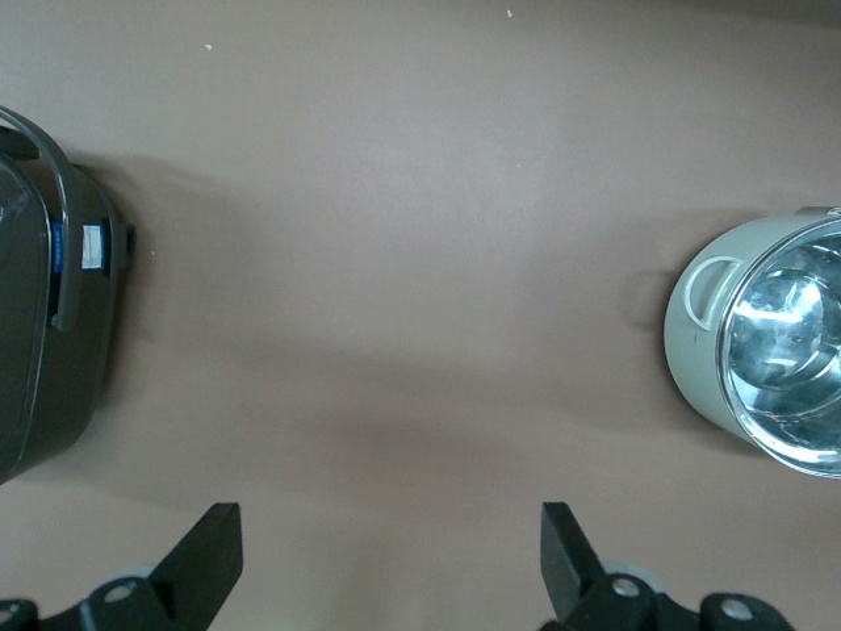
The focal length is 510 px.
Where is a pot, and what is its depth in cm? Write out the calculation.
Position in the image: (697, 330)
Edge pixels: (752, 221), (752, 443)
Apparent span = 443 - 221 = 222 px
True span ~ 22.3 cm
Distance from the camera = focal length * true span / apparent span = 510 * 22.3 / 222 = 51.2 cm
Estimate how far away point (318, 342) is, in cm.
61.1
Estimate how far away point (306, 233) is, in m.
0.594
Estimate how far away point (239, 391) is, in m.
0.622
